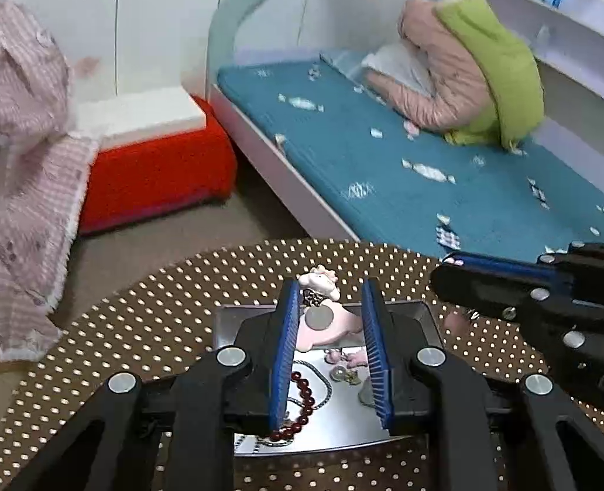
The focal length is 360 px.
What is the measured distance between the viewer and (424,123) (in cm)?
119.0

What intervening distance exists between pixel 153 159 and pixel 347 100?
0.74 m

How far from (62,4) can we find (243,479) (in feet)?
4.38

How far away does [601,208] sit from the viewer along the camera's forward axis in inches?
41.88

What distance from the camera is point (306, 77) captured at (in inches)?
53.72

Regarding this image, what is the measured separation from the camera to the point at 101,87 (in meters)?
1.09

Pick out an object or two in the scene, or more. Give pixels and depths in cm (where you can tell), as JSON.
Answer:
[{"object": "dark red bead bracelet", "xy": [302, 392]}, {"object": "pink charm", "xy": [324, 325], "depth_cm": 12.9}]

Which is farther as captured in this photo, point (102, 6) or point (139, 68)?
point (139, 68)

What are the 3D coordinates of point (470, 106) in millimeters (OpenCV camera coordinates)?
(583, -471, 1076)

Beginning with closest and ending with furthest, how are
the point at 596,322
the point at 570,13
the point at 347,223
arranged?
the point at 596,322 < the point at 347,223 < the point at 570,13

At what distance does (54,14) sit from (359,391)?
1337mm

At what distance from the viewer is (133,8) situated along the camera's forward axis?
950 millimetres

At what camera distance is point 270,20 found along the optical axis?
126.0cm

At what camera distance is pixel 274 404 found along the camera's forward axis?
75 millimetres

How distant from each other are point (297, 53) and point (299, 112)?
0.51m

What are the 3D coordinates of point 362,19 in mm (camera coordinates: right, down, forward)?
(280, -1082, 1468)

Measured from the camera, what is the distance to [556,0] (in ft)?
3.14

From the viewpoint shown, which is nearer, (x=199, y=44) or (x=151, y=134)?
(x=151, y=134)
